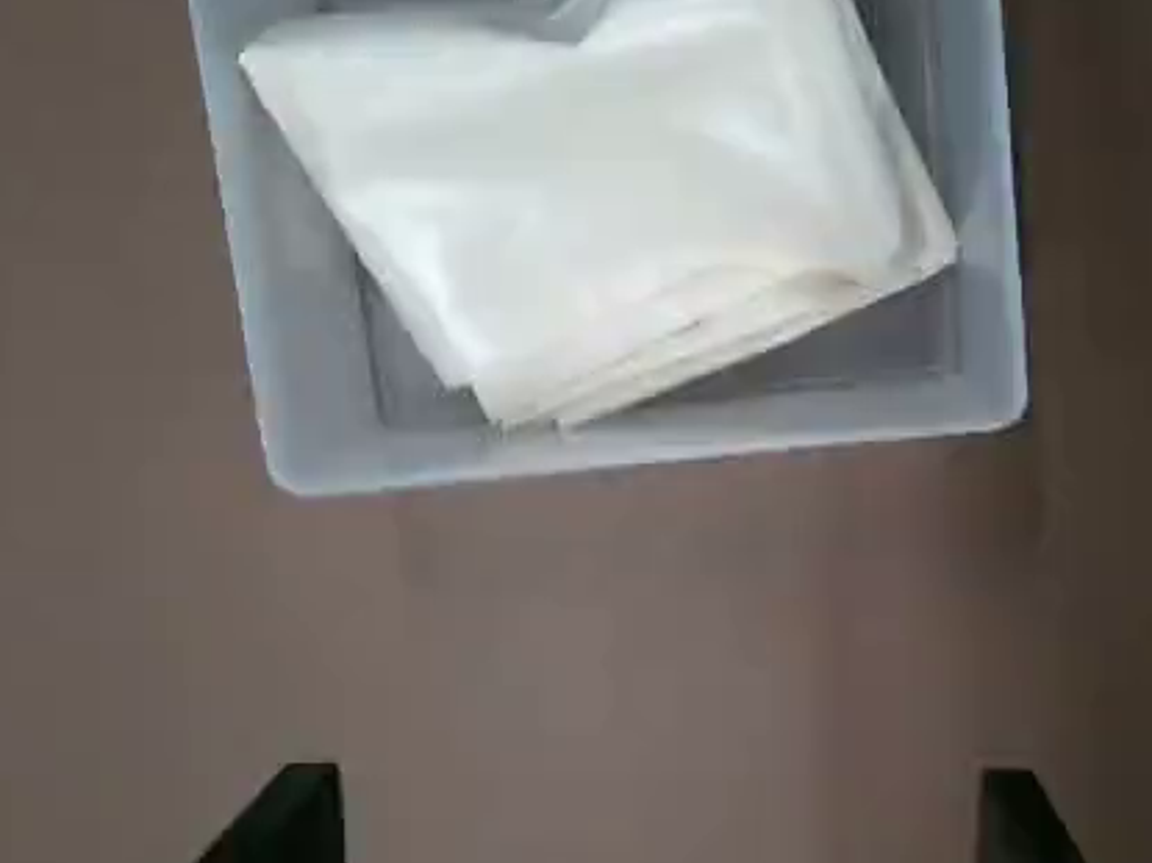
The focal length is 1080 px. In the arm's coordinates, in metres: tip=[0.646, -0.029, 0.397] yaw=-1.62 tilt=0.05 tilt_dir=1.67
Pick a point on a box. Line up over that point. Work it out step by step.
Box: pixel (928, 364)
Spot straight below the gripper: (759, 430)
Offset right in the image: about 0.084 m
Offset up in the image: about 0.033 m
Image right, in the arm's axes = (cos(yaw), sin(yaw)) = (cos(-1.62), sin(-1.62)) = (-0.049, -0.999)
Image up, in the arm's axes = (-sin(yaw), cos(yaw)) = (0.999, -0.049)
Move = offset right * image right + offset up * image up = 0.084 * (-0.049, -0.999) + 0.033 * (0.999, -0.049) = (0.029, -0.086) m
New position = tip + move = (0.646, -0.029) + (0.029, -0.086) = (0.675, -0.115) m
Length of the move = sqrt(0.029^2 + (-0.086)^2) = 0.091 m
Already lined up (within 0.02 m)? 0.091 >= 0.02, so no
